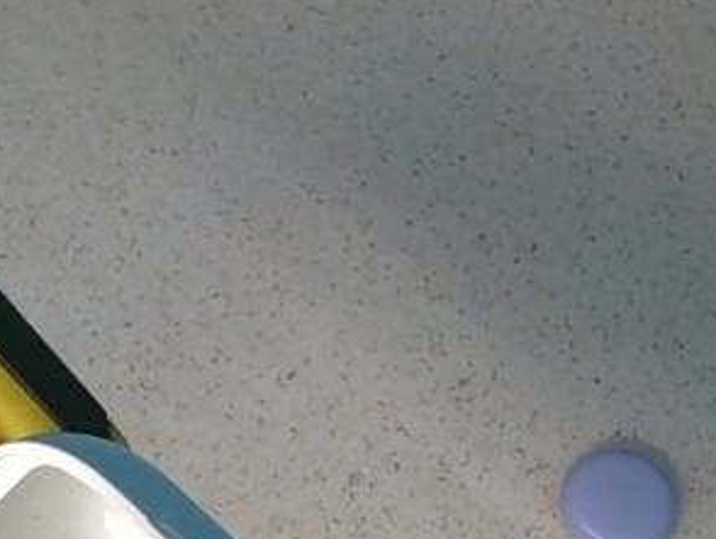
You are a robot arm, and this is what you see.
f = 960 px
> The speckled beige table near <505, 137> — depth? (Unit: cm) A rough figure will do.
55 centimetres
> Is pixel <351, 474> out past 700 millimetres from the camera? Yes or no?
no
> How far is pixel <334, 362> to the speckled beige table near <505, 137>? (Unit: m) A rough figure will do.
0.16 metres
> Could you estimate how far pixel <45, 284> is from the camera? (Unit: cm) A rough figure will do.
52 centimetres
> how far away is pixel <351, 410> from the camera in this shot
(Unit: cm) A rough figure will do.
47 centimetres
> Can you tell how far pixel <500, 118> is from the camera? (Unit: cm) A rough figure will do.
55 centimetres
